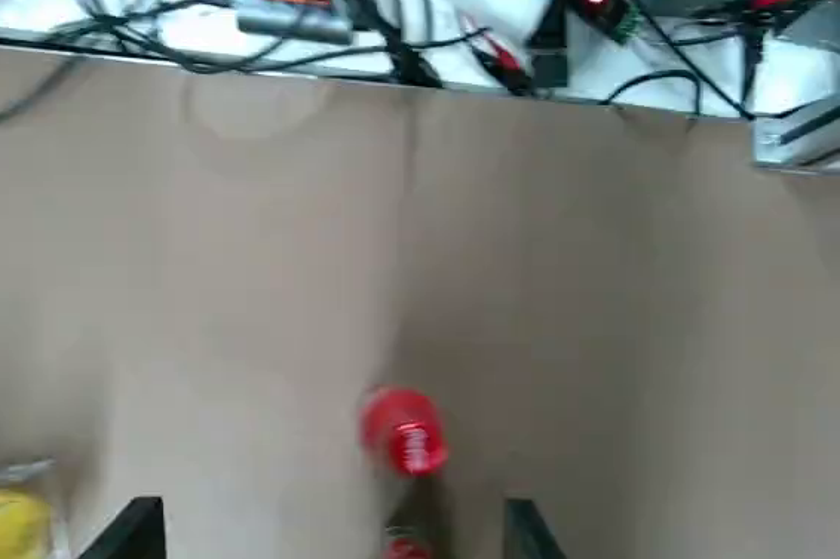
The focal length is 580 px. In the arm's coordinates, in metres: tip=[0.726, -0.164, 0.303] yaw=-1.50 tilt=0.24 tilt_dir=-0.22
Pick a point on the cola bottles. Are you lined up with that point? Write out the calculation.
Cola bottles: at (401, 433)
Where the gripper would land: (337, 423)
Gap right in the picture ≈ 0.032 m
Gap up in the picture ≈ 0.009 m
Picture right, in the arm's axes = (cos(yaw), sin(yaw)) = (cos(-1.50), sin(-1.50)) = (0.071, -0.997)
Picture up, in the arm's axes = (-sin(yaw), cos(yaw)) = (0.997, 0.071)
Move = gap right * picture right + gap up * picture up = 0.032 * (0.071, -0.997) + 0.009 * (0.997, 0.071) = (0.011, -0.031) m
Target = tip + move = (0.726, -0.164) + (0.011, -0.031) = (0.737, -0.195) m
Length of the move = sqrt(0.011^2 + (-0.031)^2) = 0.033 m
Lined up (within 0.02 m)? 0.033 >= 0.02, so no
